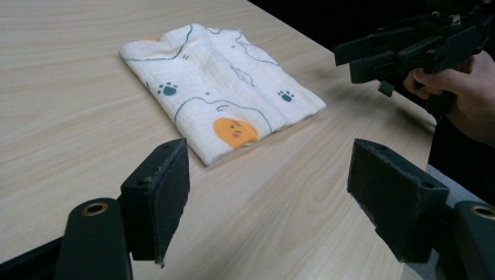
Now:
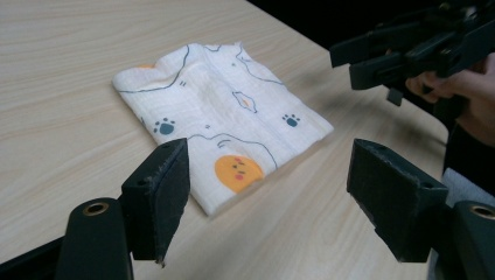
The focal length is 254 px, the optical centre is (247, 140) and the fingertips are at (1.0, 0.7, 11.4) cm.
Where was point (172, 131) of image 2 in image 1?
[175, 93]
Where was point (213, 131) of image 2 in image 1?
[212, 97]
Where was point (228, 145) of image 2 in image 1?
[226, 110]
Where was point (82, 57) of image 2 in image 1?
[92, 32]
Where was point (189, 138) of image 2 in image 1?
[191, 99]
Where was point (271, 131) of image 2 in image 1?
[267, 101]
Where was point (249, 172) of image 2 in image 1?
[245, 132]
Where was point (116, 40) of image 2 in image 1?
[123, 21]
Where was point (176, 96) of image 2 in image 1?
[179, 66]
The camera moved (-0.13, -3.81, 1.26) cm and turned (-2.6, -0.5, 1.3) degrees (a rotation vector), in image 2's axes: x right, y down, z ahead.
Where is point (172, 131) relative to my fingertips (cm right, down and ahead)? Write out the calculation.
Same point in image 1: (175, 93)
Lens distortion: small
Without the rotation = (175, 93) rotated by (2.6, 0.5, -1.3) degrees = (176, 83)
Parallax in y = 83 - 131 = -48 px
Pixels from centre = 83 - 140 = -57 px
Depth = (focal length * move down - pixels from centre * move ahead) / parallax = (254 * (-3.81) - (-57) * 1.26) / (-48) = (-967.74 - (-71.82)) / (-48) = -895.92 / (-48) = 18.7 cm
Right of the camera = (x - centre x) * depth / focal length = (172 - 247) * 18.7 / 254 = -5.5 cm
Down from the camera = (y - centre y) * depth / focal length = (131 - 140) * 18.7 / 254 = -0.7 cm
Offset = (right, down, depth) - fingertips = (-5.5, -0.7, 18.7) - (1.0, 0.7, 11.4) = (-6.5, -1.4, 7.3) cm
If I closed now, would that point be between the fingertips? no
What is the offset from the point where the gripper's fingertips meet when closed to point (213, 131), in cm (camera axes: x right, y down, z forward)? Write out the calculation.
Same point in image 1: (212, 97)
Lens distortion: small
Without the rotation = (212, 97) rotated by (2.6, 0.5, -1.3) degrees = (213, 86)
Parallax in y = 86 - 131 = -45 px
Pixels from centre = 86 - 140 = -54 px
Depth = (focal length * move down - pixels from centre * move ahead) / parallax = (254 * (-3.81) - (-54) * 1.26) / (-45) = (-967.74 - (-68.04)) / (-45) = -899.7 / (-45) = 20.0 cm
Right of the camera = (x - centre x) * depth / focal length = (213 - 247) * 20.0 / 254 = -2.7 cm
Down from the camera = (y - centre y) * depth / focal length = (131 - 140) * 20.0 / 254 = -0.7 cm
Offset = (right, down, depth) - fingertips = (-2.7, -0.7, 20.0) - (1.0, 0.7, 11.4) = (-3.7, -1.4, 8.6) cm
If I closed now, would that point be between the fingertips? no
